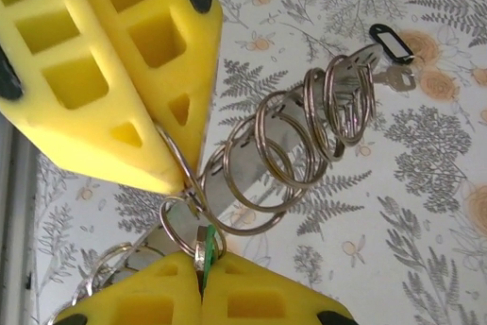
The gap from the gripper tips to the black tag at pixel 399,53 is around 29cm.
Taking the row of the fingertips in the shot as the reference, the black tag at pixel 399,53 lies above it.
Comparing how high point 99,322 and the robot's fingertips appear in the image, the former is lower.
